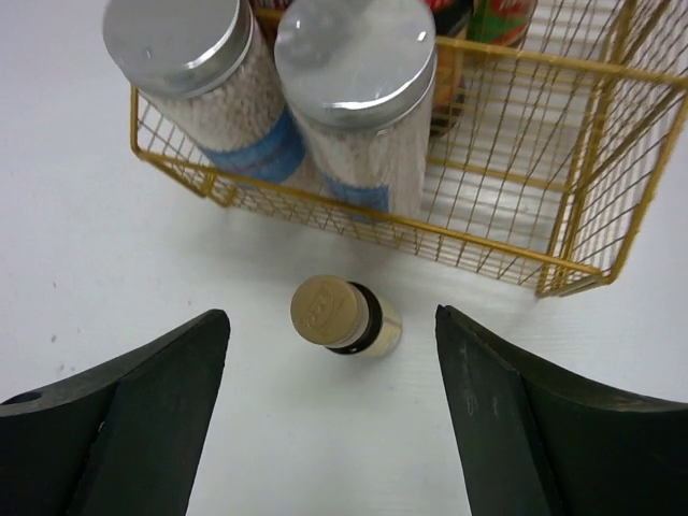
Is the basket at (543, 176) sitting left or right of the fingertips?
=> right
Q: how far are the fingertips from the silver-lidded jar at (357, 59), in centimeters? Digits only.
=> 8.8
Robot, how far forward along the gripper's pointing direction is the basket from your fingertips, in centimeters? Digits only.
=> 16.3
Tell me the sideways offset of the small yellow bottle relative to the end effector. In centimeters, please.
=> 0.2 to the right
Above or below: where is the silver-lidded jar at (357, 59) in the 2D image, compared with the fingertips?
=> above
